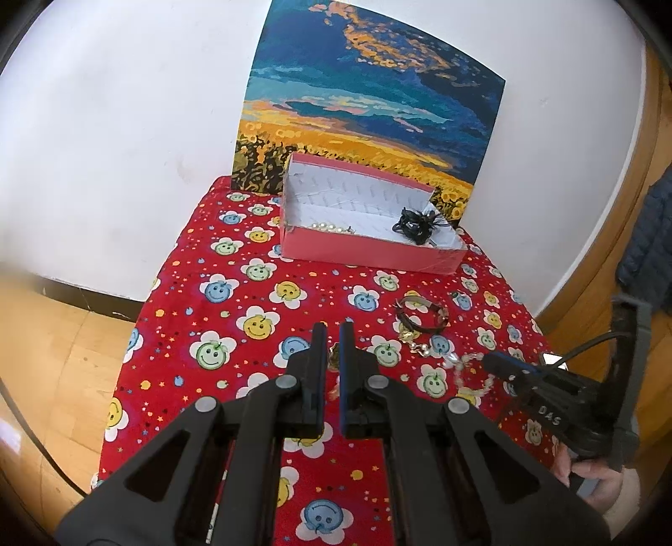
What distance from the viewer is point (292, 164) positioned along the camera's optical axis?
0.39 metres

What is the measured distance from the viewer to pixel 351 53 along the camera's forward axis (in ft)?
1.06

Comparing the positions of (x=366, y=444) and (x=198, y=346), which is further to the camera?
(x=198, y=346)

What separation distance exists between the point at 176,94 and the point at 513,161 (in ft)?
2.57

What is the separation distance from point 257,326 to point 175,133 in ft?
1.42

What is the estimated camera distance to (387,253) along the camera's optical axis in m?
0.33

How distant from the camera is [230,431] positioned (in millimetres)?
63

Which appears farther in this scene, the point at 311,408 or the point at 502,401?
the point at 502,401

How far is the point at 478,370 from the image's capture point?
24.6cm

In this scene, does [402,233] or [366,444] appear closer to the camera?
[366,444]

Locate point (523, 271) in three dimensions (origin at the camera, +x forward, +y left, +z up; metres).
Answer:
(0.757, -0.705, -0.014)

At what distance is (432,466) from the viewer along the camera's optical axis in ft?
0.14

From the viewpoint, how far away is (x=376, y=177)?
0.43 meters

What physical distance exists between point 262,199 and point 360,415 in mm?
412

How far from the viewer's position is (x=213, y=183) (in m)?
0.46

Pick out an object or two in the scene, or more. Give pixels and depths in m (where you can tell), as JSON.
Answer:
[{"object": "pearl earring", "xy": [420, 347], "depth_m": 0.254}, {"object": "sunflower painting", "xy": [370, 105], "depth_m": 0.383}, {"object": "pearl strand", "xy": [332, 228]}, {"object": "thin gold chain", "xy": [334, 357]}, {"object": "red smiley-flower cloth", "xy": [252, 294], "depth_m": 0.257}, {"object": "brown watch", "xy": [422, 313], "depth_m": 0.303}]

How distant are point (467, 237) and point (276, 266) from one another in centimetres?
46.2

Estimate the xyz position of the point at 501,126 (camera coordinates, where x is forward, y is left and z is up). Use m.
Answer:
(0.442, -0.399, 0.333)
